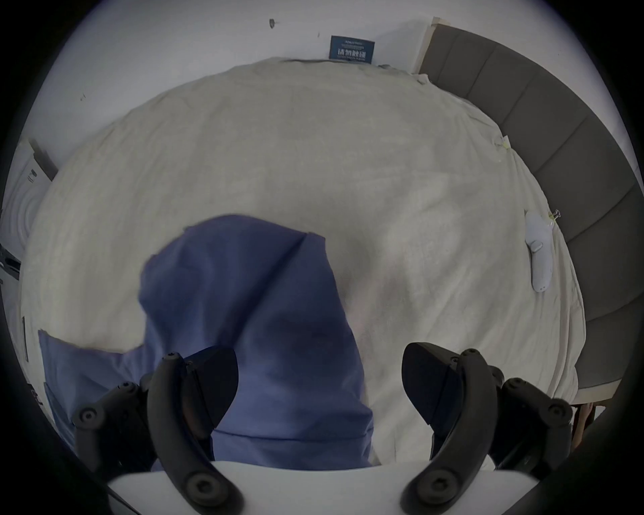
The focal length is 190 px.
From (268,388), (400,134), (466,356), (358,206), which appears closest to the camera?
(466,356)

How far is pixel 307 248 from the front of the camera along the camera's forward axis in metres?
0.129

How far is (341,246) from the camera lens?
0.485 feet

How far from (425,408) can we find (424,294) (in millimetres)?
92

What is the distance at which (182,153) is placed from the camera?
182mm

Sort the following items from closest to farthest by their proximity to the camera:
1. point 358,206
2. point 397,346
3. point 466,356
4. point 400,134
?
1. point 466,356
2. point 397,346
3. point 358,206
4. point 400,134

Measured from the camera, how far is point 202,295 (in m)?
0.113

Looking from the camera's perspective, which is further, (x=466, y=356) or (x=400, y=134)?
(x=400, y=134)

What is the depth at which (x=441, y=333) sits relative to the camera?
0.129 metres

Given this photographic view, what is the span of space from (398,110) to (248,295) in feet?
1.145

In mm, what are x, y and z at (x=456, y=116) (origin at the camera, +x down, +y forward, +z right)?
(-300, 262, 285)

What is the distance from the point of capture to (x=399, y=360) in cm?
12.2

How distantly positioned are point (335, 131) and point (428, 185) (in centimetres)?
12.8

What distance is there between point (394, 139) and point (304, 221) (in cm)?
17.1

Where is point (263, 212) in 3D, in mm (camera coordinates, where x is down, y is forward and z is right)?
(-39, 154, -50)

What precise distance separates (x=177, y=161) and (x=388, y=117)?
0.998 feet

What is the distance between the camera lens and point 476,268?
0.149 m

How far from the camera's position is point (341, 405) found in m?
0.096

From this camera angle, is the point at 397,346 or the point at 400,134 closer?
the point at 397,346

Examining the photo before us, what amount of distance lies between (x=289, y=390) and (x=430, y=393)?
3.15 inches

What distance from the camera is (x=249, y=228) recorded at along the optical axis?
0.422ft

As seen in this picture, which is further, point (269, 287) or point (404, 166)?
point (404, 166)

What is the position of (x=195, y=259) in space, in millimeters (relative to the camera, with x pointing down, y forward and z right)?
(1, 119, -92)
